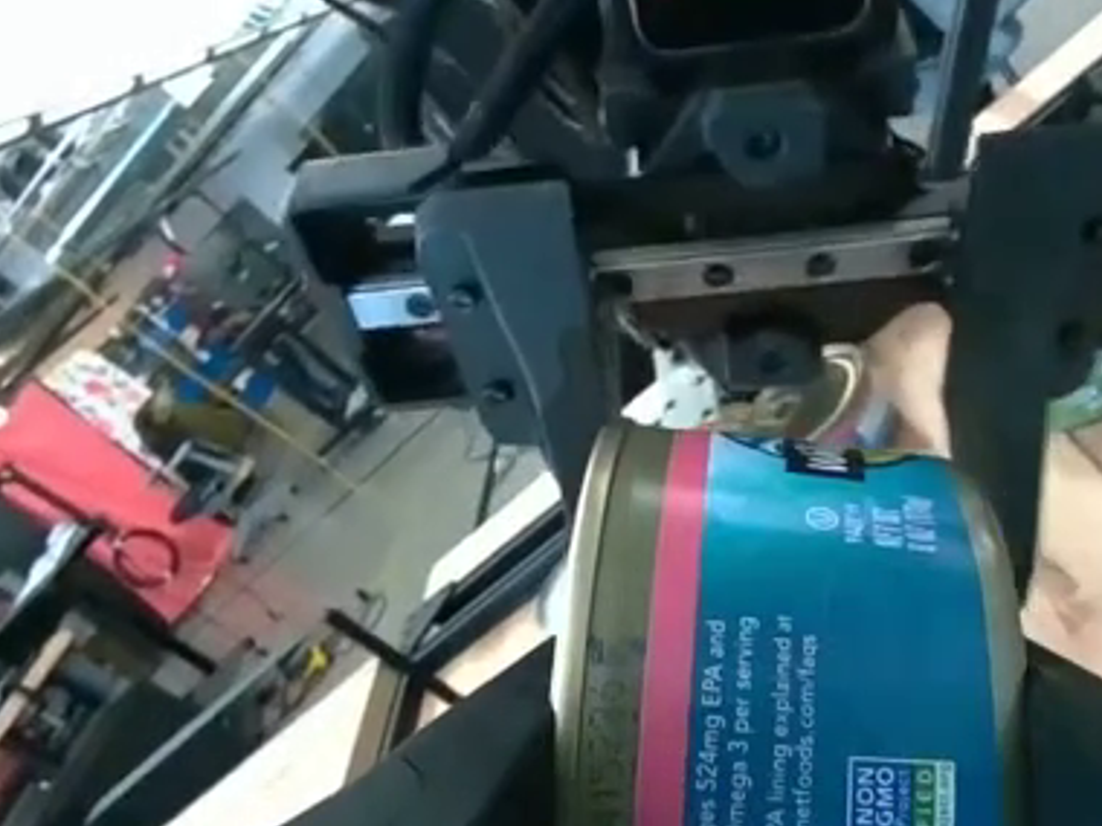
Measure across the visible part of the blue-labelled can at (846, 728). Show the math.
Physical size ≈ 4.0 cm
Opposite edges: (558, 728), (1013, 728)
Size in the image = 1013 − 558 = 455 px
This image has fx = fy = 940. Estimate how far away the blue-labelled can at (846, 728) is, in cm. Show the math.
Depth = focal length × physical size ÷ size in the image = 940 × 4.0 ÷ 455 = 8.3 cm
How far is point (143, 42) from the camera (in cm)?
457.7
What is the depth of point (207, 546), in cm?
472.7
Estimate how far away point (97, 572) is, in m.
4.046
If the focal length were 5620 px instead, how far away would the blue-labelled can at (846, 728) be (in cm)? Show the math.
Depth = focal length × physical size ÷ size in the image = 5620 × 4.0 ÷ 455 = 49.4 cm
